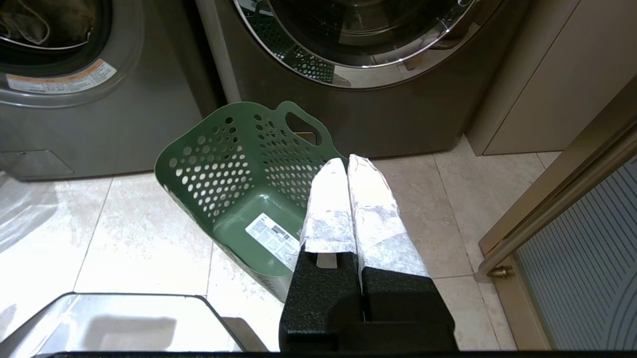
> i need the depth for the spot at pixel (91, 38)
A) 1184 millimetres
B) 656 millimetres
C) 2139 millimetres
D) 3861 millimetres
B
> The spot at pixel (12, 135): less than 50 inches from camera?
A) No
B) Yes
B
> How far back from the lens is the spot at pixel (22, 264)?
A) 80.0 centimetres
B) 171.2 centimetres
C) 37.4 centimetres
A
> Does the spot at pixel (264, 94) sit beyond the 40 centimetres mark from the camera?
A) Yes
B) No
A
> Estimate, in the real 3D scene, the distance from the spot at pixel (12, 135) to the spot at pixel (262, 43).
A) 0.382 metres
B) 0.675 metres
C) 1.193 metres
B
